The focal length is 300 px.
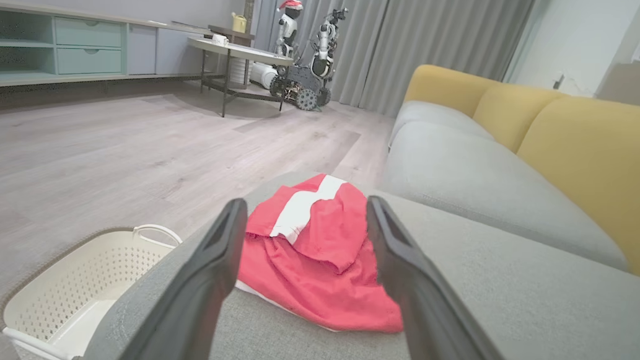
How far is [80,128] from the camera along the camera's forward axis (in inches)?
54.26

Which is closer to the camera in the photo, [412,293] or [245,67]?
[412,293]

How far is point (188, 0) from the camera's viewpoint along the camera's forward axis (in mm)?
2564

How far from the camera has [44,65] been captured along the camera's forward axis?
4.813 ft

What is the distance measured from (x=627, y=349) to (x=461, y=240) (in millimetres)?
214

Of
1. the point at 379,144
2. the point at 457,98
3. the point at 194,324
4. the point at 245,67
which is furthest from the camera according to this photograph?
the point at 245,67

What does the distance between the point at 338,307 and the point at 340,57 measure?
380.4 centimetres

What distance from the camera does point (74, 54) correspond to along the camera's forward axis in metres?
1.52

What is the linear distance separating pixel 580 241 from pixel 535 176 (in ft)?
1.39

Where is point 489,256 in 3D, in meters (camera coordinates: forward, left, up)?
(0.447, -0.244, -0.111)

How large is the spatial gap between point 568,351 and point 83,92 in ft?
8.23

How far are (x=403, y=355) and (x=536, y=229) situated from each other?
2.012ft

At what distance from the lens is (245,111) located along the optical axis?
2.39 metres

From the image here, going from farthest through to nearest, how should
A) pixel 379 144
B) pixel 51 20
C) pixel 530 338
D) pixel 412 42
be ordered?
pixel 412 42
pixel 379 144
pixel 51 20
pixel 530 338

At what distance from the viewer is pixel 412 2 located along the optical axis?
3.36m

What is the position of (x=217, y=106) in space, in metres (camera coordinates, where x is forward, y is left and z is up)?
(2.323, 0.805, 0.577)

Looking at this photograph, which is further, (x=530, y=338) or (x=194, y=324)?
(x=530, y=338)

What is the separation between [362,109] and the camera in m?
3.79

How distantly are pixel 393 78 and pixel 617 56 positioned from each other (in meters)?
2.28

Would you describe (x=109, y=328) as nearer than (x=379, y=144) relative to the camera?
Yes

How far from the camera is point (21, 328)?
0.44 m

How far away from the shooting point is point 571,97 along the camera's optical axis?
1410 mm

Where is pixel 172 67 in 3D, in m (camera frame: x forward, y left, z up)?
(2.216, 1.115, 0.850)
